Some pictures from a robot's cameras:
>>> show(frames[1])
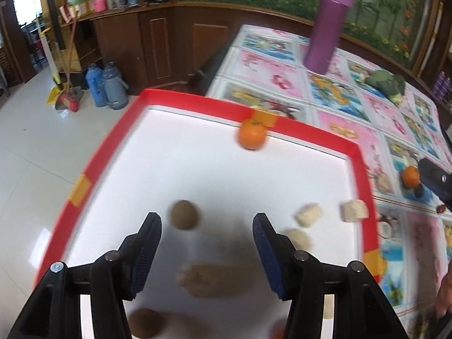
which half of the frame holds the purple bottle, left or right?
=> right
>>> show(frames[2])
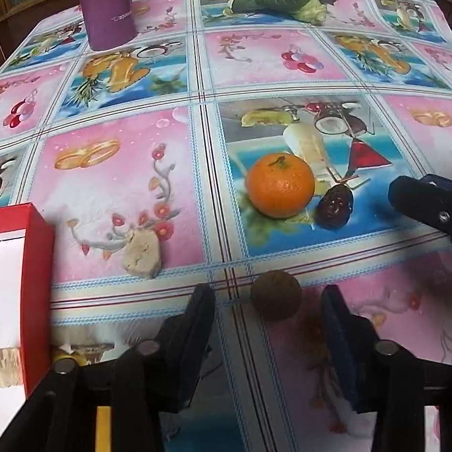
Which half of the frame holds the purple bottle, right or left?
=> left
